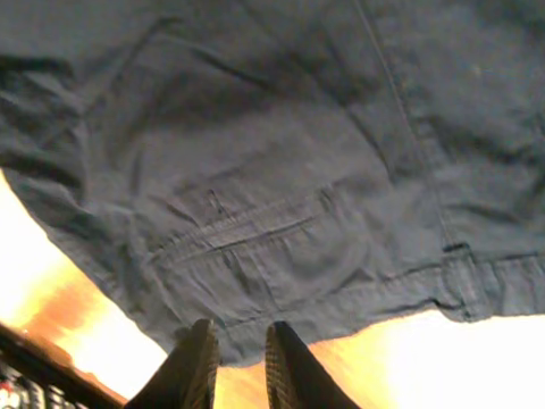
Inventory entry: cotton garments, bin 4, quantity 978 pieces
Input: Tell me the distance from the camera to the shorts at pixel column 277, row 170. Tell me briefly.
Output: That's 23.3 centimeters.
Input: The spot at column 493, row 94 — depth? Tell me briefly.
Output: About 18.1 centimeters.
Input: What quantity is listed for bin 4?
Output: 978 pieces
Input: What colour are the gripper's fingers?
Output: The gripper's fingers are black.
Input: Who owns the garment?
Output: I can't tell who owns it from the photo.
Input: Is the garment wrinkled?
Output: Yes, it is.
